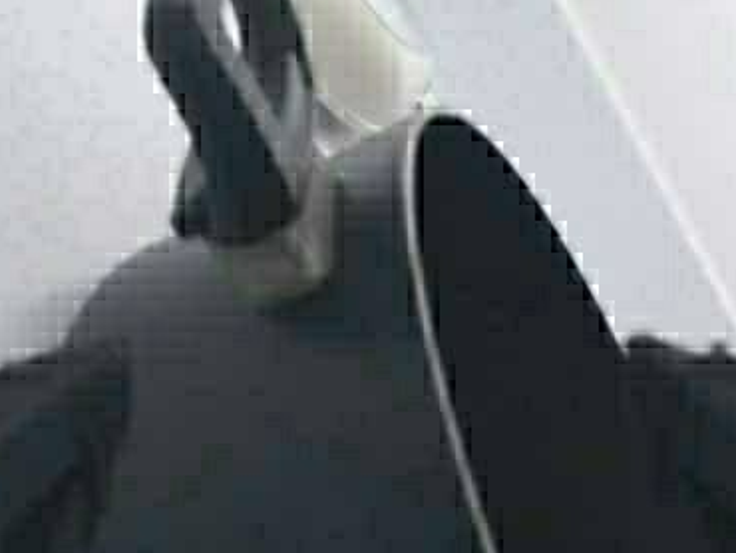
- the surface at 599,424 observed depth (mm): 433
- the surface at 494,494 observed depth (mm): 442
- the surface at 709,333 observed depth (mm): 958
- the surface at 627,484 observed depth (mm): 433
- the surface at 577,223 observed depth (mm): 825
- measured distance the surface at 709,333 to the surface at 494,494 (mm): 557
